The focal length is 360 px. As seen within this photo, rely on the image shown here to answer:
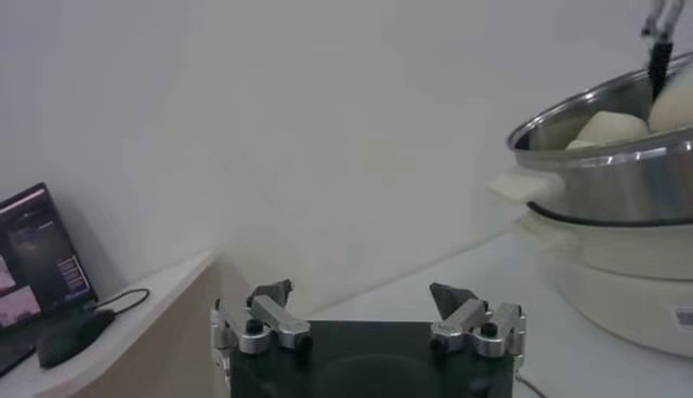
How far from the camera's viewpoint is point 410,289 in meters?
0.637

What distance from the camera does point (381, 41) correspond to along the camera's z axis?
23.68 inches

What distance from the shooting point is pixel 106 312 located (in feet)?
1.660

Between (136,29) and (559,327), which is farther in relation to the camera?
(136,29)

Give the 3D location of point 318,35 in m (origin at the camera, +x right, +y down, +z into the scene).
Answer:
(-0.050, -0.282, 0.605)

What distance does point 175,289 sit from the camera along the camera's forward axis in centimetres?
55.5

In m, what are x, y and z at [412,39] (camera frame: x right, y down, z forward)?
(0.108, -0.271, 0.598)

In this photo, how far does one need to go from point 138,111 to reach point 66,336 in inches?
15.70

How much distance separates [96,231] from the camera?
2.356 feet

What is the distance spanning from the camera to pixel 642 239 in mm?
293

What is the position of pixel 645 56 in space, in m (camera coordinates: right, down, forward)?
(0.479, -0.231, 0.567)

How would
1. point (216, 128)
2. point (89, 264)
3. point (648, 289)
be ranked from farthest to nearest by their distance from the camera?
point (89, 264)
point (216, 128)
point (648, 289)

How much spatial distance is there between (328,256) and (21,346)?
62.1cm

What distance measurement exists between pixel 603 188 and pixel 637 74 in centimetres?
24.5

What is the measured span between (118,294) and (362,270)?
49.0cm

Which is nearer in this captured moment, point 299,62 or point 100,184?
point 299,62

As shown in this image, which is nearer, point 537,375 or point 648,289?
point 648,289

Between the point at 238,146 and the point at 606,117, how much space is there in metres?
0.564

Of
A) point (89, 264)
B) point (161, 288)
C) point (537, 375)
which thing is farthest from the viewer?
point (89, 264)

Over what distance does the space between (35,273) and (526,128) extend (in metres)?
0.896

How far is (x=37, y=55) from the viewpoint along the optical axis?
25.29 inches

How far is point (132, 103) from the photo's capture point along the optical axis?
652 millimetres

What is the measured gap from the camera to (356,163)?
0.654 metres
